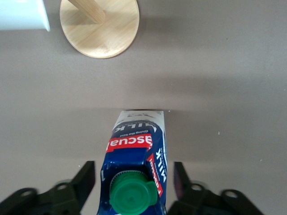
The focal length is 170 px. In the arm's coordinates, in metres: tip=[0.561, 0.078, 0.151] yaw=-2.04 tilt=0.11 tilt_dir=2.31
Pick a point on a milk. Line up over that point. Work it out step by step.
Milk: pixel (136, 147)
Going straight down, the gripper lands at: (133, 175)
Error right in the picture ≈ 0.004 m
Error up in the picture ≈ 0.034 m
Picture right, in the arm's axes = (cos(yaw), sin(yaw)) = (cos(-2.04), sin(-2.04)) = (-0.452, -0.892)
Picture up, in the arm's axes = (-sin(yaw), cos(yaw)) = (0.892, -0.452)
Move = error right * picture right + error up * picture up = 0.004 * (-0.452, -0.892) + 0.034 * (0.892, -0.452) = (0.029, -0.019) m
New position = tip + move = (0.561, 0.078) + (0.029, -0.019) = (0.590, 0.059) m
Length of the move = sqrt(0.029^2 + (-0.019)^2) = 0.035 m
Lined up to begin with (within 0.02 m)? 0.035 >= 0.02, so no
